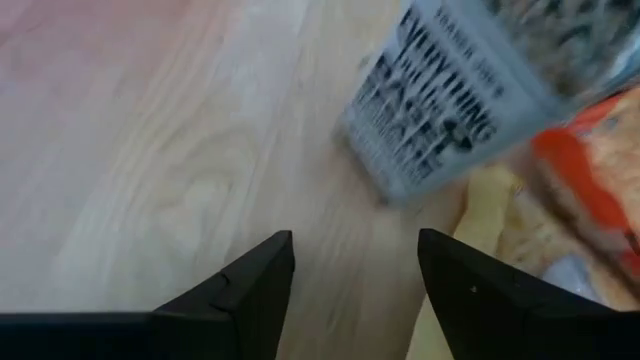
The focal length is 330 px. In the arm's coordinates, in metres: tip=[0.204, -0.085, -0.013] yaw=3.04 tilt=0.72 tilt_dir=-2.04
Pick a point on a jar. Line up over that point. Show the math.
Jar: at (450, 100)
Where the gripper would land: (352, 240)
Error right in the image ~ 0.008 m
Error up in the image ~ 0.028 m
Image right, in the arm's axes = (cos(yaw), sin(yaw)) = (cos(3.04), sin(3.04)) = (-0.995, 0.101)
Image up, in the arm's axes = (-sin(yaw), cos(yaw)) = (-0.101, -0.995)
Move = error right * image right + error up * image up = 0.008 * (-0.995, 0.101) + 0.028 * (-0.101, -0.995) = (-0.011, -0.027) m
Target = tip + move = (0.204, -0.085) + (-0.011, -0.027) = (0.193, -0.112) m
Distance to move = sqrt((-0.011)**2 + (-0.027)**2) = 0.029 m
Already lined up (within 0.02 m)? 0.029 >= 0.02, so no
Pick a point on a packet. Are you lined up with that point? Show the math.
Packet: at (570, 190)
Where the gripper would land: (352, 240)
Error right in the image ~ 0.095 m
Error up in the image ~ 0.022 m
Image right, in the arm's axes = (cos(yaw), sin(yaw)) = (cos(3.04), sin(3.04)) = (-0.995, 0.101)
Image up, in the arm's axes = (-sin(yaw), cos(yaw)) = (-0.101, -0.995)
Move = error right * image right + error up * image up = 0.095 * (-0.995, 0.101) + 0.022 * (-0.101, -0.995) = (-0.097, -0.012) m
Target = tip + move = (0.204, -0.085) + (-0.097, -0.012) = (0.107, -0.097) m
Distance to move = sqrt((-0.097)**2 + (-0.012)**2) = 0.098 m
Lined up (within 0.02 m)? 0.098 >= 0.02, so no
